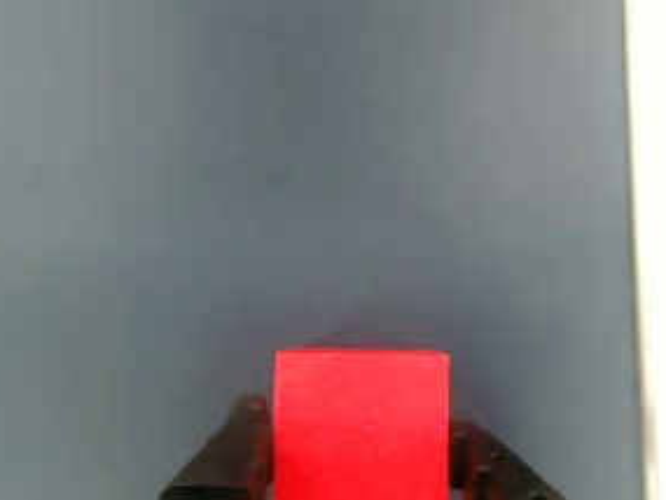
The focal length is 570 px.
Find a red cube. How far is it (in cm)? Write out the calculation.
Position in the image: (361, 440)
Opposite edges: (274, 443), (447, 443)
Size in the image = 447 − 274 = 173 px
Actual size ≈ 3.8 cm
Depth = focal length × actual size / size in the image = 570 × 3.8 / 173 = 12.5 cm
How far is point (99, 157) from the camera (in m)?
0.184
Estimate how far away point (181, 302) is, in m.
0.175
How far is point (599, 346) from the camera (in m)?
0.163
